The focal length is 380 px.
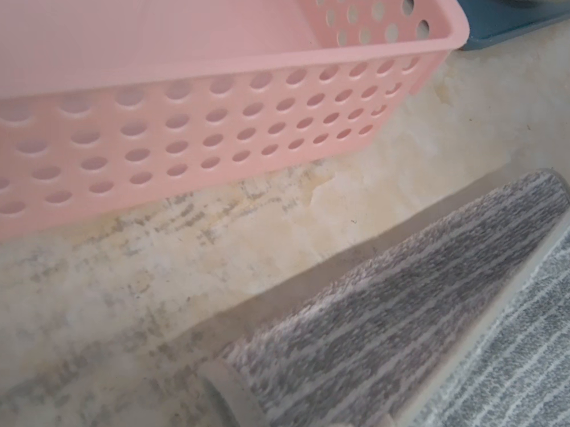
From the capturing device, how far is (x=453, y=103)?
0.28 m

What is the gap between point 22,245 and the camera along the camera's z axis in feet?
0.53

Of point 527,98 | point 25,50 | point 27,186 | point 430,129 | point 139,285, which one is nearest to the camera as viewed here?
point 27,186

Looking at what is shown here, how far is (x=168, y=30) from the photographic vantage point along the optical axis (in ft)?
0.74

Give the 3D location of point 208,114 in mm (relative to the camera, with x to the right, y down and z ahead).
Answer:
(-26, -32, 144)

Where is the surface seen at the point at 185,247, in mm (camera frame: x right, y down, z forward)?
(-44, 15, 179)

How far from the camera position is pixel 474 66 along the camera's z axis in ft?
0.99

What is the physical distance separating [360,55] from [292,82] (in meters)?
0.03

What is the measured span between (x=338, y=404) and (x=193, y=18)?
0.680 feet

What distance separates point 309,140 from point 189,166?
59 mm

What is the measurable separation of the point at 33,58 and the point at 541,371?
28.2 cm

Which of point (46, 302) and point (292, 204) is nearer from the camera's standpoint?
point (46, 302)

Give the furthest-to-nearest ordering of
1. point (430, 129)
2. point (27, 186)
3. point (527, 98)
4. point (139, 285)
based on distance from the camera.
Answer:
1. point (527, 98)
2. point (430, 129)
3. point (139, 285)
4. point (27, 186)

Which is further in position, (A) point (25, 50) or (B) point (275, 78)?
(A) point (25, 50)

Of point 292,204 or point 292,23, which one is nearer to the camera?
point 292,204

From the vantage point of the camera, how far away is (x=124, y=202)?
0.557 ft

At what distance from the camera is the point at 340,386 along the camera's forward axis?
146 mm

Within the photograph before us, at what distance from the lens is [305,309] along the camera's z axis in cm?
16.5

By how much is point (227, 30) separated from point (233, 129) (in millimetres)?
106

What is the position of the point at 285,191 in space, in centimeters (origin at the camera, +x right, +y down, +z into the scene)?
(0.1, -1.0, 20.5)

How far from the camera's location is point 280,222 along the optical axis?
0.646ft

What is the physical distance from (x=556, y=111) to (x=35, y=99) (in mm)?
363

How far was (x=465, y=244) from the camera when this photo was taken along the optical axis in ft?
0.66
